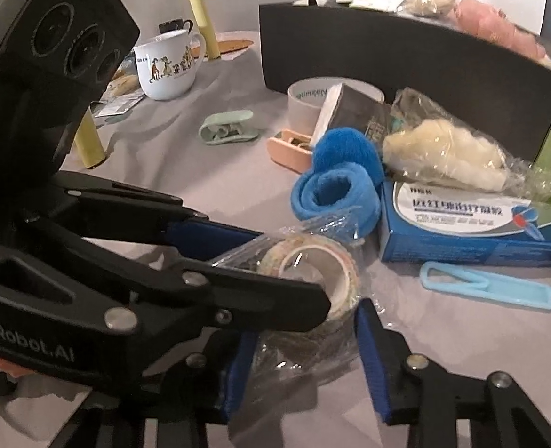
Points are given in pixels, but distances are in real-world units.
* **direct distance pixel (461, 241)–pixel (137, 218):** 16.2 centimetres.
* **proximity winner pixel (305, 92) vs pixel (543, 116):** Pixel (543, 116).
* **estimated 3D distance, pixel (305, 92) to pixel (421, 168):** 16.0 centimetres.
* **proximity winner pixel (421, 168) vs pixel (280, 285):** Pixel (280, 285).
